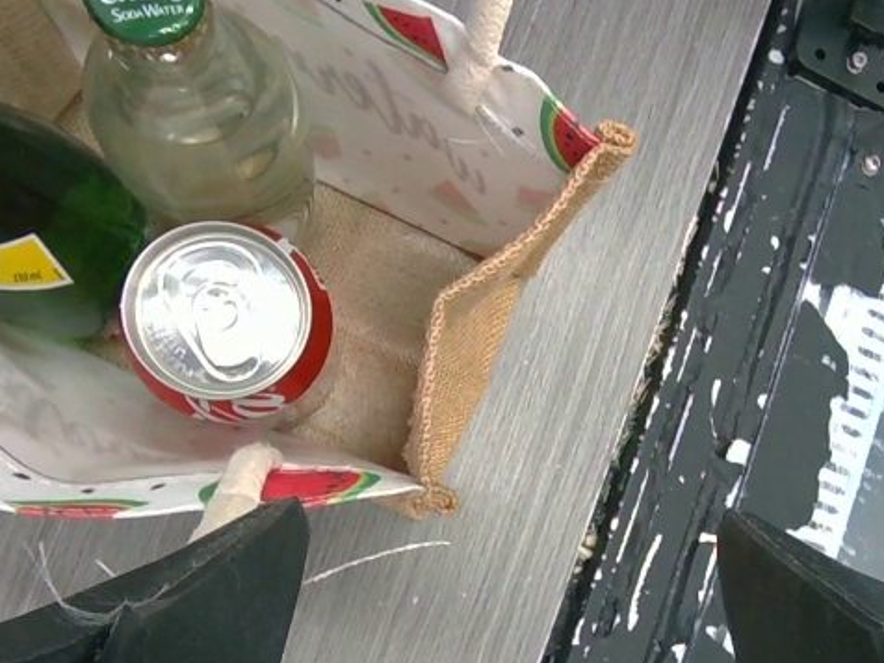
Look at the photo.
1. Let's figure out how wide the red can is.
6.1 centimeters or so.
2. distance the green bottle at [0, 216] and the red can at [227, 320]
Looks like 6.3 centimeters.
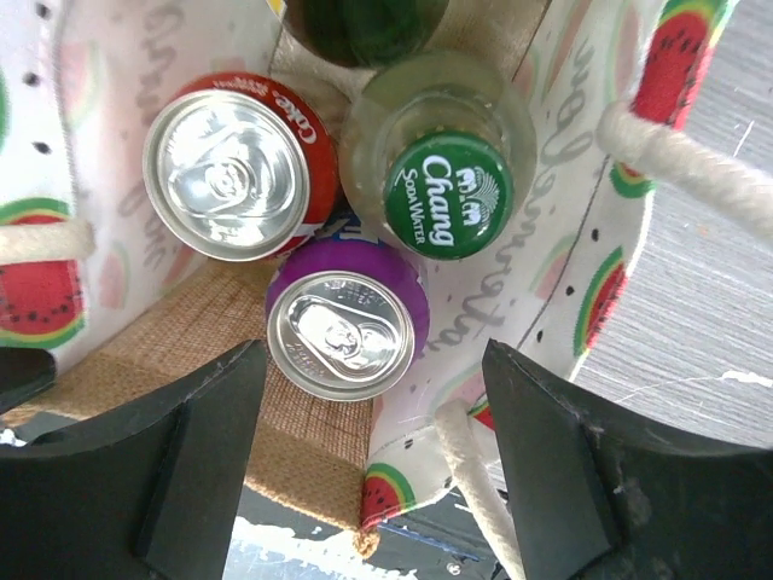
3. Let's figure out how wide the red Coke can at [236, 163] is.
6.1 centimeters or so.
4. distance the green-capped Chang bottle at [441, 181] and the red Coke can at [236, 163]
Looks like 8.0 centimeters.
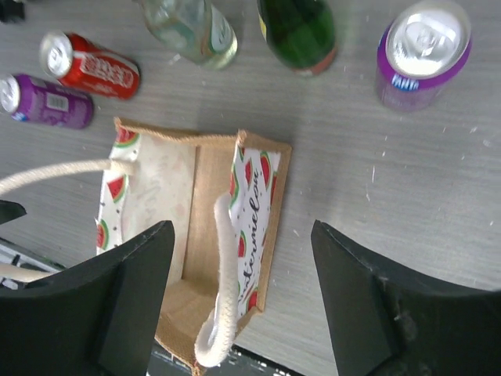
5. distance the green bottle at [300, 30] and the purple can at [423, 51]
Looks like 10.0 centimeters.
